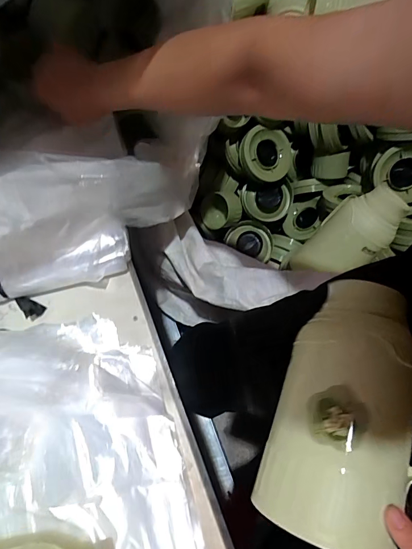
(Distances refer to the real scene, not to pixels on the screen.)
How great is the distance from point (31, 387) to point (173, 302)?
52.7 centimetres

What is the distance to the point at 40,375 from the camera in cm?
42.5

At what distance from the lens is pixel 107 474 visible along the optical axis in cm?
42.4

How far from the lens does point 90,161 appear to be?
0.478 metres

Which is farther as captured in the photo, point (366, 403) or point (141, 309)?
point (141, 309)

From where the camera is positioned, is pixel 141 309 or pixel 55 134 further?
pixel 55 134

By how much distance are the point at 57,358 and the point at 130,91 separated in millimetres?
339

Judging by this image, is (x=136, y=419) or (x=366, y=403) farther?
(x=136, y=419)

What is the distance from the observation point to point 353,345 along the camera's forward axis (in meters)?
0.330

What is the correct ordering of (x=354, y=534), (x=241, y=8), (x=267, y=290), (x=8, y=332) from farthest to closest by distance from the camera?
1. (x=241, y=8)
2. (x=267, y=290)
3. (x=8, y=332)
4. (x=354, y=534)

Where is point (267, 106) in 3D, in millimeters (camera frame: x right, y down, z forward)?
(63, -169, 372)

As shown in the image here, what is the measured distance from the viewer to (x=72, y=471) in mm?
423

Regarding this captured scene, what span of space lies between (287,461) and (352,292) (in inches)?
7.08

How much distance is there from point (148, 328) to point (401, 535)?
356 mm

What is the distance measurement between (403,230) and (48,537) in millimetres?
818

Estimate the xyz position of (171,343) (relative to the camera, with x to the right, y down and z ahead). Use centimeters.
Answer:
(-9.6, 19.3, 96.7)

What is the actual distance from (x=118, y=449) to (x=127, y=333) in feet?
0.497

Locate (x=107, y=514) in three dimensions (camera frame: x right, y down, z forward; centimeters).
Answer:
(-12.2, 29.6, 41.5)

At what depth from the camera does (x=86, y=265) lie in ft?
1.639

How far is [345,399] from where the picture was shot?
1.017ft

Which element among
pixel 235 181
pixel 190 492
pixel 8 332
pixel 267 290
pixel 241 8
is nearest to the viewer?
pixel 190 492

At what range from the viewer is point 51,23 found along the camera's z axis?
1.942ft

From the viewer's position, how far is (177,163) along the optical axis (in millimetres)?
707
